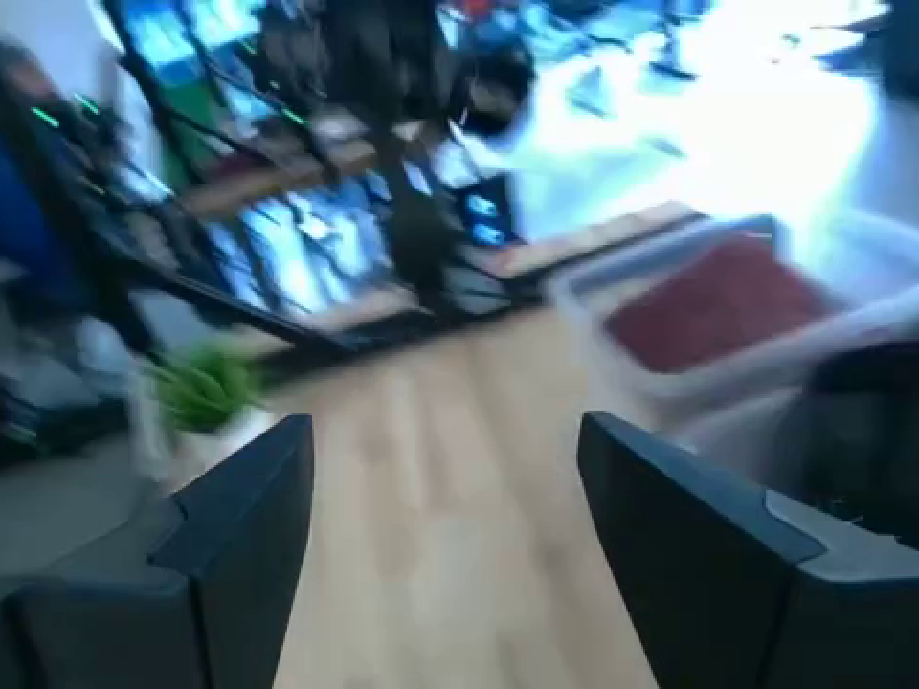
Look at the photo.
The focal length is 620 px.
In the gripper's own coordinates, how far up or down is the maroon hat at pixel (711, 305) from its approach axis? Move 6.7 centimeters down.
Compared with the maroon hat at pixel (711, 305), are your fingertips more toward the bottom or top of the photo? The fingertips are closer to the bottom edge than the maroon hat at pixel (711, 305).
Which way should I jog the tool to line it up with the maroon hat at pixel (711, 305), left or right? The maroon hat at pixel (711, 305)? right.
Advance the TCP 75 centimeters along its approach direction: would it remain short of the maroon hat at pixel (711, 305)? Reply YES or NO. NO.
